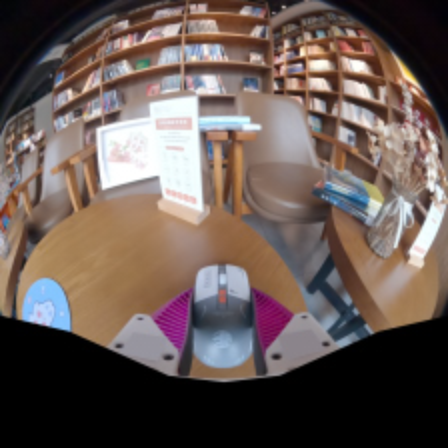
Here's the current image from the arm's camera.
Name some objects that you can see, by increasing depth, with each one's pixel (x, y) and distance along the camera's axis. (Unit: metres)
1. white menu sign: [177, 135], 0.244 m
2. book: [347, 185], 0.384 m
3. white picture frame: [127, 151], 0.630 m
4. brown leather chair: [137, 109], 0.690 m
5. brown leather chair: [281, 169], 0.805 m
6. book: [153, 89], 1.324 m
7. book: [251, 85], 1.359 m
8. book: [345, 135], 1.524 m

